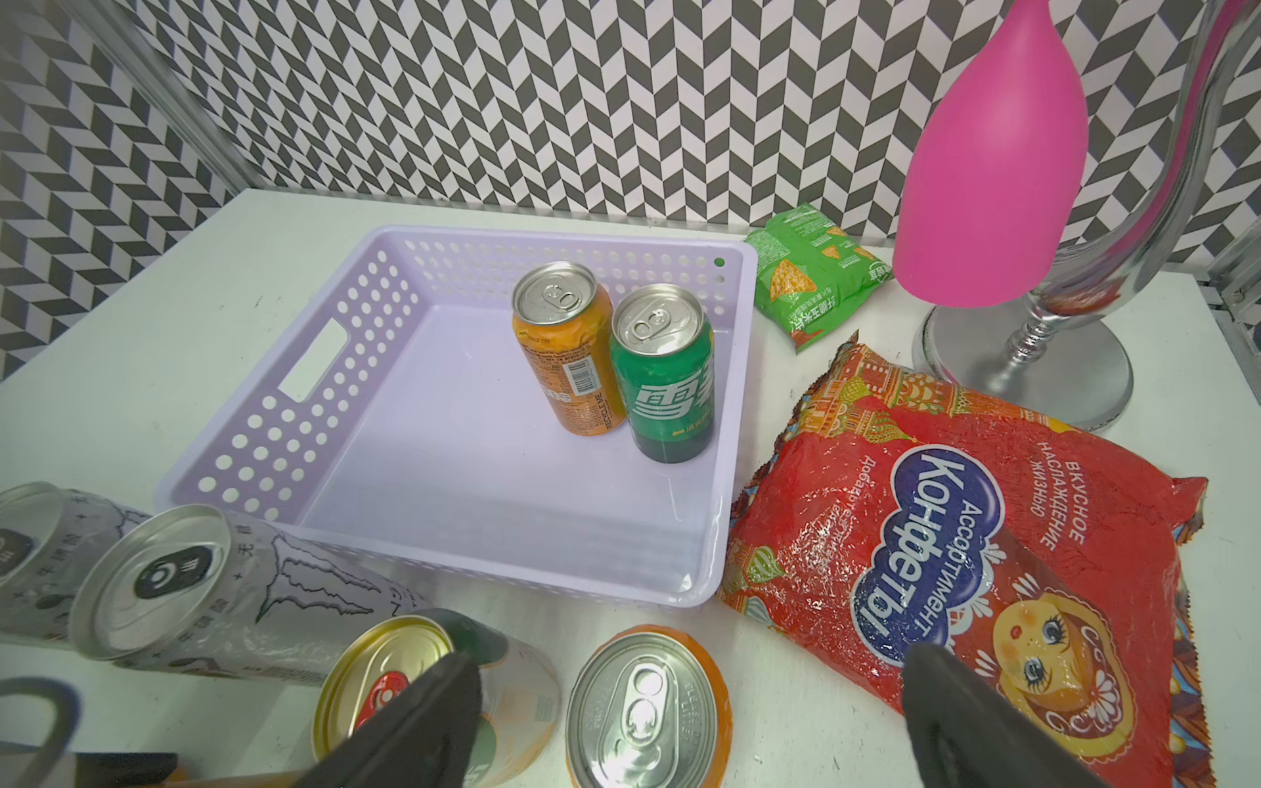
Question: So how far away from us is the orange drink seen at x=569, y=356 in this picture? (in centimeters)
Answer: 28.0 cm

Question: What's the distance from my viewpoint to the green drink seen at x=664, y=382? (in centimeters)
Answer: 25.9 cm

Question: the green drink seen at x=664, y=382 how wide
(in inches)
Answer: 2.4 in

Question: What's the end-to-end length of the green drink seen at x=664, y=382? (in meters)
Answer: 0.120 m

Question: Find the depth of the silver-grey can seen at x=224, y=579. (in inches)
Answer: 6.6 in

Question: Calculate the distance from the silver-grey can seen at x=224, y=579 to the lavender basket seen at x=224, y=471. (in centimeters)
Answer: 18.8 cm

